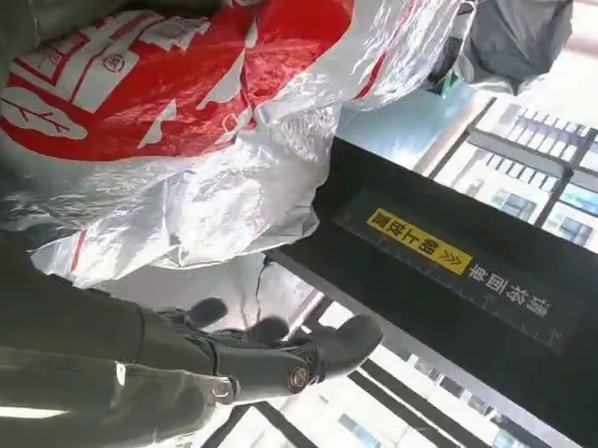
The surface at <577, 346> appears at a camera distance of 11.8 inches.
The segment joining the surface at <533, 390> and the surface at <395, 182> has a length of 8.0 inches.
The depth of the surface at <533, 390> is 11.3 inches.
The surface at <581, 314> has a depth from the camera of 12.2 inches.
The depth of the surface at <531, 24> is 15.5 inches.
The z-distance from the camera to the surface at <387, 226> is 14.7 inches.
